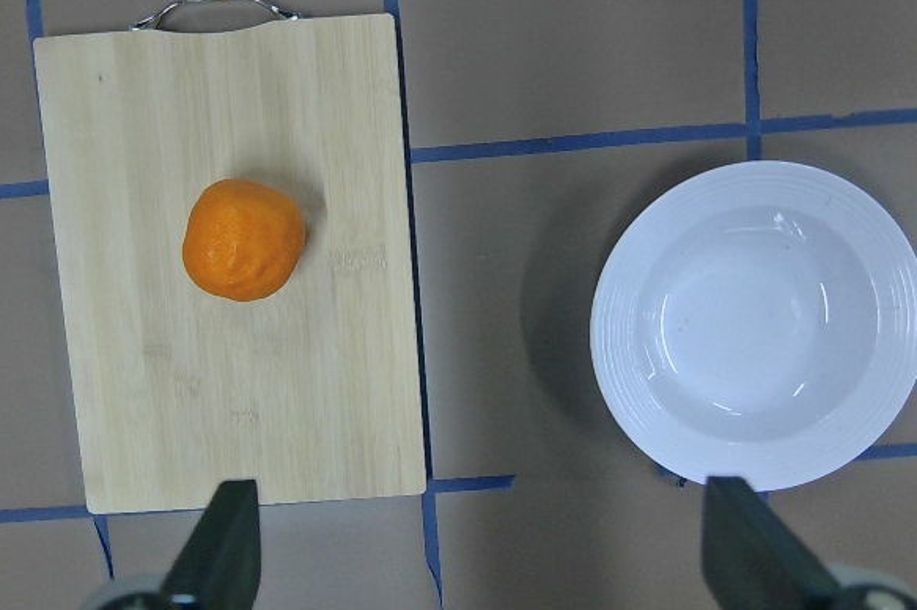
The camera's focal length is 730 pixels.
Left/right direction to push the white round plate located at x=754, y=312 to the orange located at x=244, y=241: left.
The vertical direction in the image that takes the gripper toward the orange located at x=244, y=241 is up.
